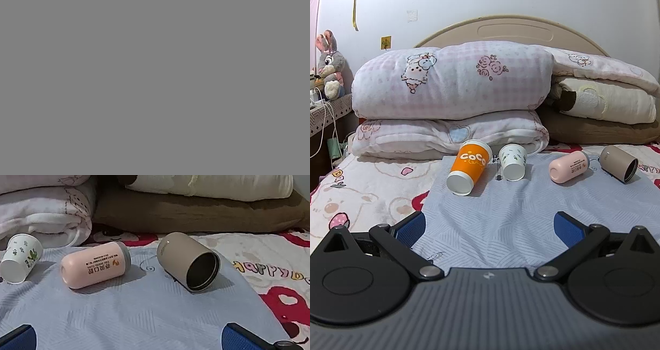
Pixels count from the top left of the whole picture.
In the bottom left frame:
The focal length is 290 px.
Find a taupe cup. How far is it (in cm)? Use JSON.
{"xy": [187, 261], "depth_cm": 47.9}
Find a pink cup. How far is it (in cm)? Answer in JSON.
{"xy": [94, 264], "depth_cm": 48.4}
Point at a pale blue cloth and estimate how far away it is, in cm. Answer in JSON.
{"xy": [124, 313], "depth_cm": 44.4}
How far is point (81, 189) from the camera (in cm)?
69.2
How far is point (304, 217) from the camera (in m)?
0.764
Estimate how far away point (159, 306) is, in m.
0.460
